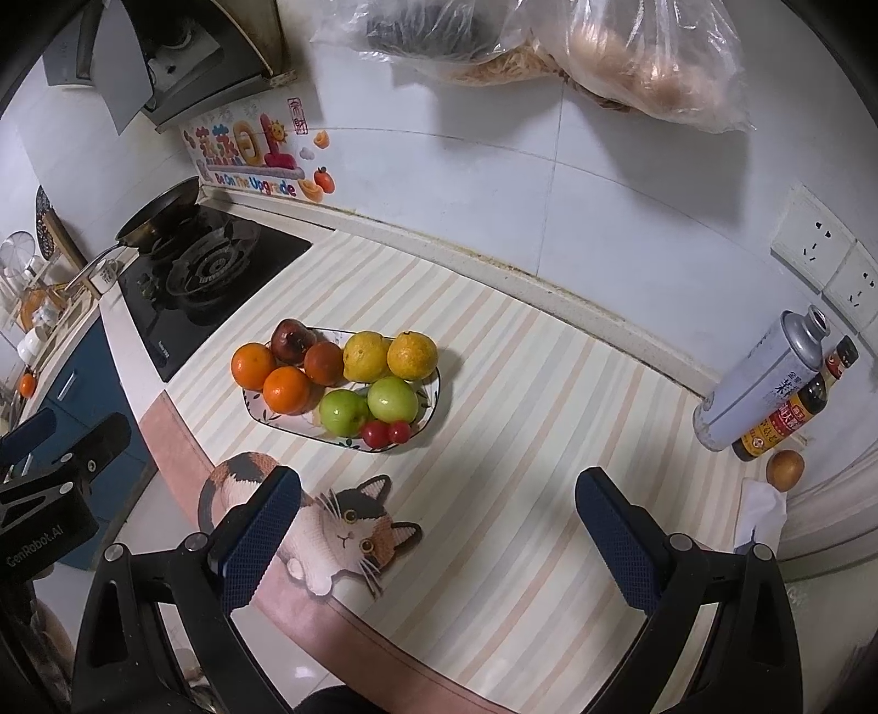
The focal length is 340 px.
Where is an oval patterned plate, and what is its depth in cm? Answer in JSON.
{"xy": [306, 425], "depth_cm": 40.3}
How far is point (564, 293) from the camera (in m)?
0.455
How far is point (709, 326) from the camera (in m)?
0.330
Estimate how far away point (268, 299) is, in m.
0.555
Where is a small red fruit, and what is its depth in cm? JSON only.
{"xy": [400, 432], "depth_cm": 35.5}
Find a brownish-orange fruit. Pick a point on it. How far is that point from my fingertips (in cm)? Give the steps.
Where the fingertips would meet: pixel (439, 467), depth ≈ 12.9 cm
Brownish-orange fruit: pixel (324, 360), depth ≈ 40.4 cm
Ahead = object depth - fingertip depth = 40.4 - 12.9 = 27.5 cm
Right of the fingertips ≈ -13.9 cm
Down from the fingertips ≈ -5.3 cm
Straight-line distance = √(ahead² + right² + down²) = √(27.5² + (-13.9)² + (-5.3)²) = 31.3 cm
